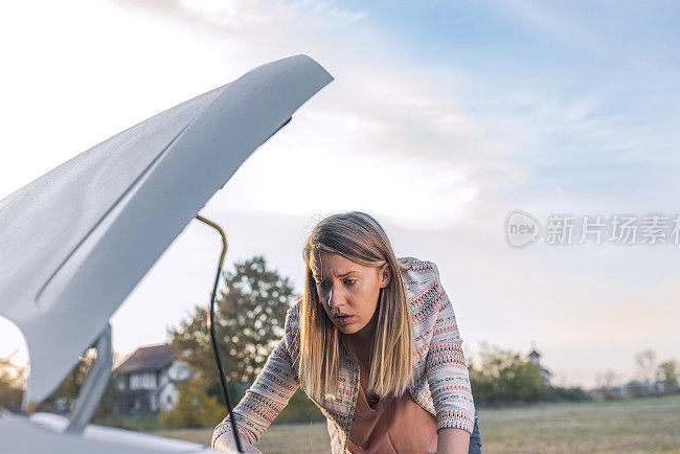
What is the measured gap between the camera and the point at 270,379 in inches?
91.1

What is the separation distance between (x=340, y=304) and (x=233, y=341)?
1148 cm

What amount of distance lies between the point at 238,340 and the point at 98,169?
12.2 metres

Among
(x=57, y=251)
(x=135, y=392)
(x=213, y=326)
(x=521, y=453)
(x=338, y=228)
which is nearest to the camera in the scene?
(x=57, y=251)

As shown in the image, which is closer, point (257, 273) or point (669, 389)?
point (257, 273)

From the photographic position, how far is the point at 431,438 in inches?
102

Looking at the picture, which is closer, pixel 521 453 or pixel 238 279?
pixel 521 453

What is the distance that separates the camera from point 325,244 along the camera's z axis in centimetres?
217

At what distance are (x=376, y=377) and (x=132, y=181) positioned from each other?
1.23m

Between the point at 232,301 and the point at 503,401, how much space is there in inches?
290

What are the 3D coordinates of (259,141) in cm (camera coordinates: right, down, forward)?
(-14, -15, 137)

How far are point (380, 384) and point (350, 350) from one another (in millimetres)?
143

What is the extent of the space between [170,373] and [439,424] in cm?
1323

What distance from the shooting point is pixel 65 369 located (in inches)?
41.1

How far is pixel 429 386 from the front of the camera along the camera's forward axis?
86.8 inches

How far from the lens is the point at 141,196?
4.04 feet

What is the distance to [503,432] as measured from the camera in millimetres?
12652

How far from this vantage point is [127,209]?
1.21 meters

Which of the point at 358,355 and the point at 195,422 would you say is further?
the point at 195,422

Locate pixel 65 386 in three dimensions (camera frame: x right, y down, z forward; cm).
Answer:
(-39, 23, 110)

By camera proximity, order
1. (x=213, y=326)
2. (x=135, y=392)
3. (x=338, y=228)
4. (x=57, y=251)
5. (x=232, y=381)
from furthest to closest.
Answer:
(x=232, y=381) > (x=135, y=392) > (x=338, y=228) > (x=213, y=326) > (x=57, y=251)

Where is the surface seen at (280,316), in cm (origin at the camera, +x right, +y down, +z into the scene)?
(-110, 166, 1445)

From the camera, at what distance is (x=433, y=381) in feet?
7.13
